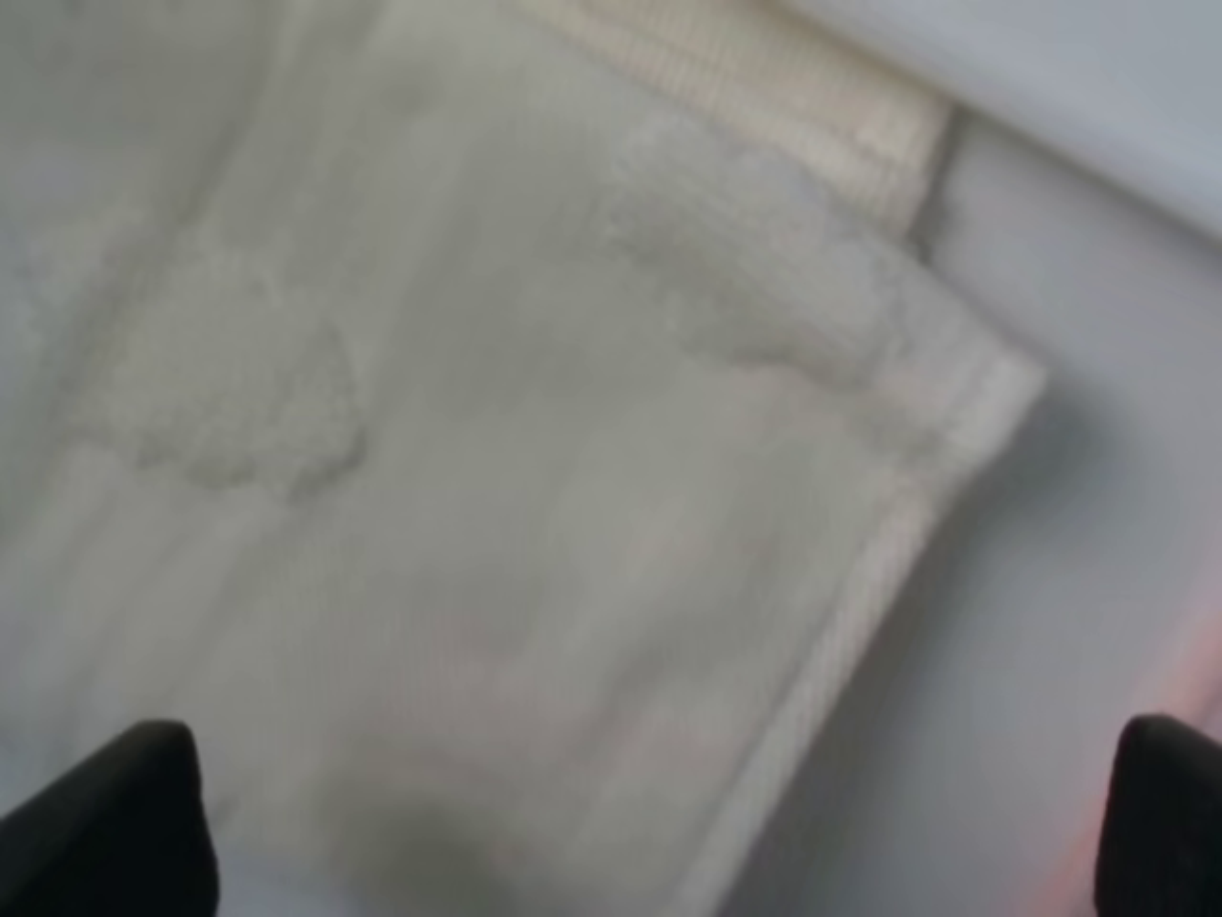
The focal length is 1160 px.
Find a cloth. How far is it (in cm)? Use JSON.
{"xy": [506, 449], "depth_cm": 15.6}
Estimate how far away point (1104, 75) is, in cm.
14.8
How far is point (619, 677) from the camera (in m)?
0.158
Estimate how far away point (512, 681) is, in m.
0.159
